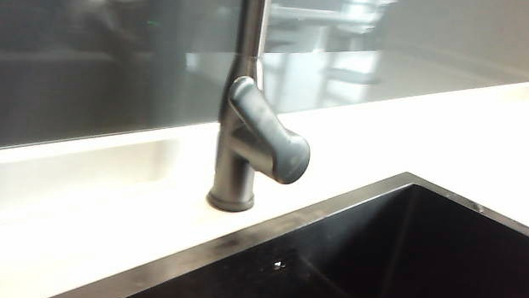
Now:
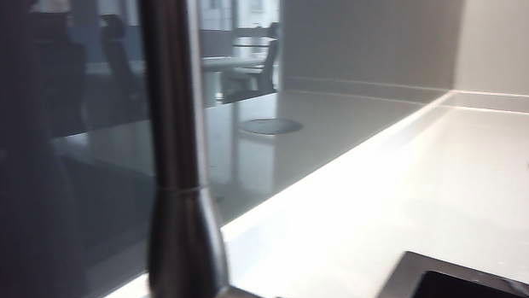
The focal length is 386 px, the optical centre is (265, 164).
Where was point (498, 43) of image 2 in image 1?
out of view
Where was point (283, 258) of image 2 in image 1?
[313, 153]
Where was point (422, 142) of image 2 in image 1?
[484, 116]
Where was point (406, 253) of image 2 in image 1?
[405, 172]
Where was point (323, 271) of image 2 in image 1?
[338, 166]
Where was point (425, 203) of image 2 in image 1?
[448, 153]
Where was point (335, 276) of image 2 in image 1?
[345, 170]
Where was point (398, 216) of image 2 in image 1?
[418, 154]
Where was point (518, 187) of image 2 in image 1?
out of view
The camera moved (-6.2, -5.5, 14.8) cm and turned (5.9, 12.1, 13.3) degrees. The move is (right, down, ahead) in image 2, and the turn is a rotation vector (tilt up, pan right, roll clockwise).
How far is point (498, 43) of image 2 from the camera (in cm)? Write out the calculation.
Same point in image 1: out of view, so can't triangulate
Depth: about 108.4 cm
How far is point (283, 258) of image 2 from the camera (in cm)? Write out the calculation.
Same point in image 1: (313, 153)
Lens distortion: small
Without the rotation = (313, 153) rotated by (-5.9, -12.1, -13.3) degrees = (233, 191)
Parallax in y = 191 - 258 = -67 px
Pixels from centre = 191 - 164 = 27 px
Depth = (focal length * move down - pixels from centre * move ahead) / parallax = (386 * (-5.5) - 27 * 14.8) / (-67) = (-2123 - 399.6) / (-67) = -2522.6 / (-67) = 37.7 cm
